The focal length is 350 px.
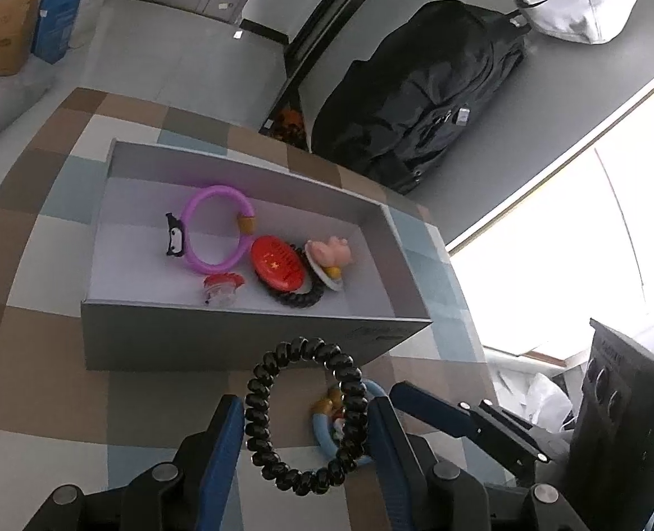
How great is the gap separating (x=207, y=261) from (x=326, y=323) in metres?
0.093

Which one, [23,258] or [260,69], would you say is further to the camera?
[260,69]

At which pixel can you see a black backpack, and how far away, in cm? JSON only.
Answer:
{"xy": [422, 90], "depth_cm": 46.6}

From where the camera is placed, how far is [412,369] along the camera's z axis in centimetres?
25.5

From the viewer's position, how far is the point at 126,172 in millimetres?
156

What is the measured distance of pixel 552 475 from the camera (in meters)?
0.131

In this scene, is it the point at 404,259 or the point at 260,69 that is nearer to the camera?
the point at 404,259

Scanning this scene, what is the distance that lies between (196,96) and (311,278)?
1.150m

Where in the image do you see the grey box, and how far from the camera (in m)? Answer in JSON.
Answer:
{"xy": [247, 340], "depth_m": 0.146}

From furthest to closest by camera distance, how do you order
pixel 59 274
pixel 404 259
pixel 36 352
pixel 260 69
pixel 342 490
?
pixel 260 69 → pixel 404 259 → pixel 342 490 → pixel 59 274 → pixel 36 352

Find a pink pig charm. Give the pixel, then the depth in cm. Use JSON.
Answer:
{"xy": [332, 252], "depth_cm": 23.1}

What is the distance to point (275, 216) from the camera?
223 mm

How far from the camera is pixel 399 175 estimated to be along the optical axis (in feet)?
1.798

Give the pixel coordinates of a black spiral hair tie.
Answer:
(307, 416)

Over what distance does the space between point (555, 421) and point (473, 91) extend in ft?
4.619

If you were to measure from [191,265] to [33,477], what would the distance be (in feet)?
0.458

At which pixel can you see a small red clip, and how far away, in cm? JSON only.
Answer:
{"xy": [221, 287], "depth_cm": 18.0}

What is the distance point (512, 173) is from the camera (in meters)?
0.456

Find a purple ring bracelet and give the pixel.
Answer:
(214, 228)

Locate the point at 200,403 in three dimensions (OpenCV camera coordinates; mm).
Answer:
(-62, 66, 151)

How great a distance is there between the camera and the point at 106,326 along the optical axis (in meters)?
0.104

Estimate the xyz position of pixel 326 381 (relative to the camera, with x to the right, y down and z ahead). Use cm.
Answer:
(0.0, 7.1, 20.3)

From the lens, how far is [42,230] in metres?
0.148
